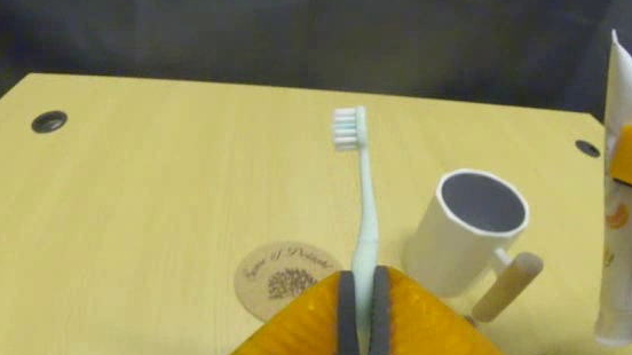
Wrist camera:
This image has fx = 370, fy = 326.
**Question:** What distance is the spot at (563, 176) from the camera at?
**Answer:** 520 mm

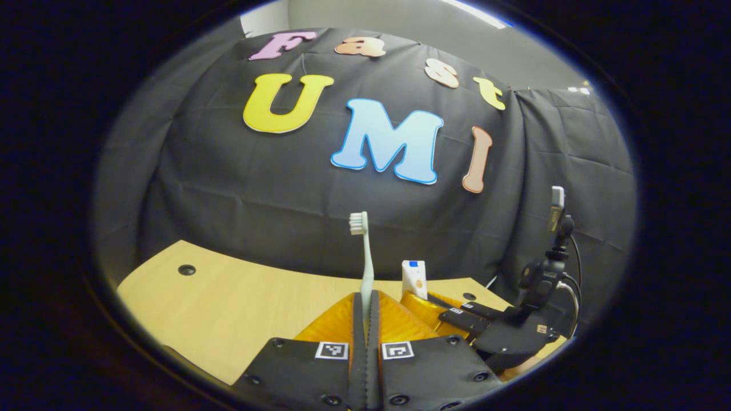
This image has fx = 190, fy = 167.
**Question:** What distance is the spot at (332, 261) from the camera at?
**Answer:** 677 mm

